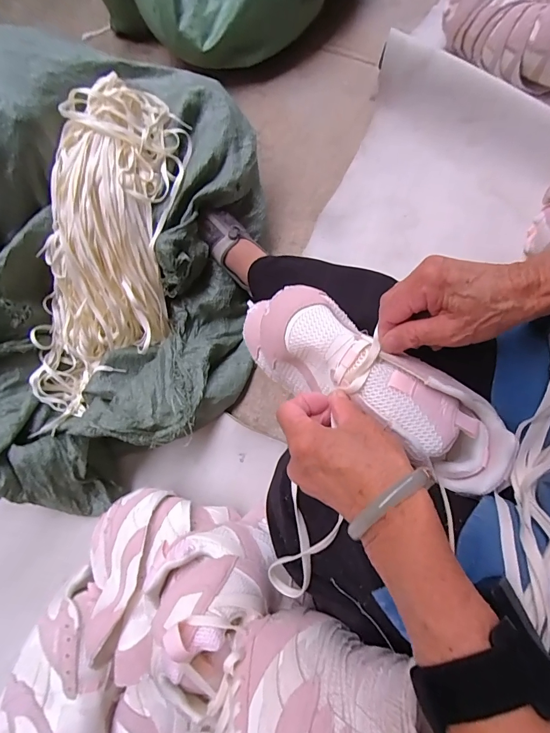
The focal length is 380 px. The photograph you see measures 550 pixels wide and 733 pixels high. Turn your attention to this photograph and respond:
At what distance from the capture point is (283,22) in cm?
92.6

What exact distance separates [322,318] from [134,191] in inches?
16.36

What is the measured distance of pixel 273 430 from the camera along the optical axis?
0.687 metres

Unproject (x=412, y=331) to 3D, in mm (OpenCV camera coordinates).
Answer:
(107, -27, 293)

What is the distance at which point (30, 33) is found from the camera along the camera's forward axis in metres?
0.581

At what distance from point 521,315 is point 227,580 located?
346 millimetres

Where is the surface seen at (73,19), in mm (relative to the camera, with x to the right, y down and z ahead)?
(-662, -1139, 1233)

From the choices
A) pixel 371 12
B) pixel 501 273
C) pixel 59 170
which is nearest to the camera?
pixel 501 273

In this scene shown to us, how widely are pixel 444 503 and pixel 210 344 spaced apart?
46.8 centimetres

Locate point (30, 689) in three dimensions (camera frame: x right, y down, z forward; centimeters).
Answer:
(-29.4, 38.9, 45.2)

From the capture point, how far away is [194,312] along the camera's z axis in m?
0.674

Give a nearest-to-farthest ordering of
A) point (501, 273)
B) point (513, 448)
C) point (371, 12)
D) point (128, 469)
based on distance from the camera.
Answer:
point (501, 273)
point (513, 448)
point (128, 469)
point (371, 12)

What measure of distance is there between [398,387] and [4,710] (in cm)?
60.9

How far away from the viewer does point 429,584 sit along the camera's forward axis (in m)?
0.194

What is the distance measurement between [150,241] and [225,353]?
23.4 centimetres

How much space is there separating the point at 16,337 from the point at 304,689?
62.9 cm

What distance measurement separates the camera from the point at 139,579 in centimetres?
46.4

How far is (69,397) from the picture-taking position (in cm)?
65.7

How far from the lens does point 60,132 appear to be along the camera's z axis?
1.893ft

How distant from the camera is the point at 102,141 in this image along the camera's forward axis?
54.9cm

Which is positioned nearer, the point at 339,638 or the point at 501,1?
the point at 339,638

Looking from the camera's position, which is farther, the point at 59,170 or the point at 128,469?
the point at 128,469

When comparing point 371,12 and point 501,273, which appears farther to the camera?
point 371,12
